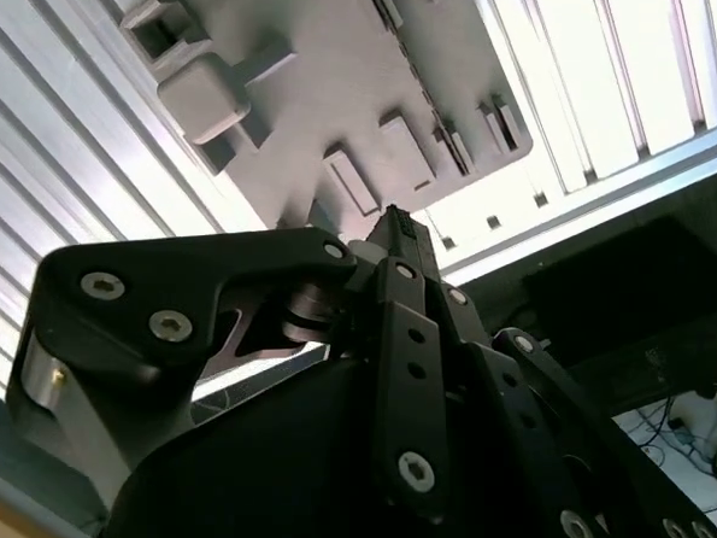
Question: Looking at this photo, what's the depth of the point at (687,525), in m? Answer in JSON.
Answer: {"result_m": 0.08}

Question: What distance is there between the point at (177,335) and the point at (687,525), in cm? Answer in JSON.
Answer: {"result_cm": 9}

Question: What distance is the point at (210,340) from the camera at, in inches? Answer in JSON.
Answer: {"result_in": 3}

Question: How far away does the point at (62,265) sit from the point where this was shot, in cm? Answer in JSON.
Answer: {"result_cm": 8}

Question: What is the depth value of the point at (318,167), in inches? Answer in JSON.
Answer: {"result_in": 14}

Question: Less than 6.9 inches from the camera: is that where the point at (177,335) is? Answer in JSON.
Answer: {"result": true}

